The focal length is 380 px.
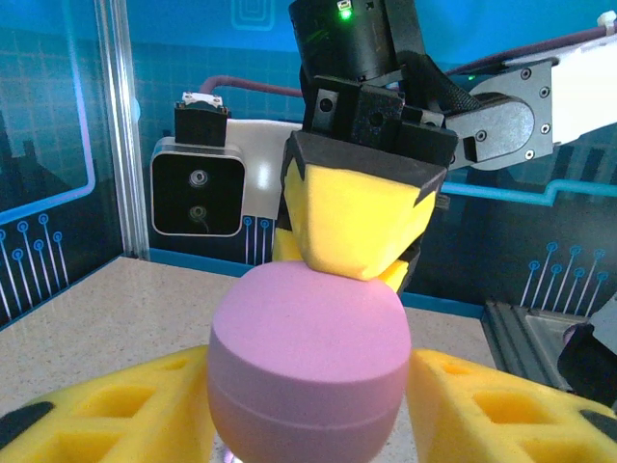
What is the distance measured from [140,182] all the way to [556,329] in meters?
0.824

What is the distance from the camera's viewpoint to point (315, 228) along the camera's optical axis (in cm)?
10.3

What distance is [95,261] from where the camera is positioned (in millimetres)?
733

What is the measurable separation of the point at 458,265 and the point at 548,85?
513 mm

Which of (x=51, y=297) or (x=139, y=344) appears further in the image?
(x=51, y=297)

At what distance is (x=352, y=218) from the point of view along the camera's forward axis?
4.09 inches

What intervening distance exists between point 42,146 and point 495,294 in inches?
31.94

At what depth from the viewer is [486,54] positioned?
0.567 m

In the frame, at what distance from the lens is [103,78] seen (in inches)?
26.71

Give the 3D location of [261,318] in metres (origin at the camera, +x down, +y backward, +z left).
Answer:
(0.017, -0.071, 0.009)

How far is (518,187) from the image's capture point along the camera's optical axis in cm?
62.0

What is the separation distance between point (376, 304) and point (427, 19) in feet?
2.017

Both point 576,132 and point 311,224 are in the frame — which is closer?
point 311,224

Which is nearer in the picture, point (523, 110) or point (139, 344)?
point (523, 110)

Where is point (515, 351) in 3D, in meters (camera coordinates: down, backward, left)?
(0.183, -0.566, -0.315)

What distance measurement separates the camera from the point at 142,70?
2.277ft

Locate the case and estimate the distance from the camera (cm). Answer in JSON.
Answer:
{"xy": [308, 358], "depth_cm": 6.5}

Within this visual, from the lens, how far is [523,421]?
7.2 cm
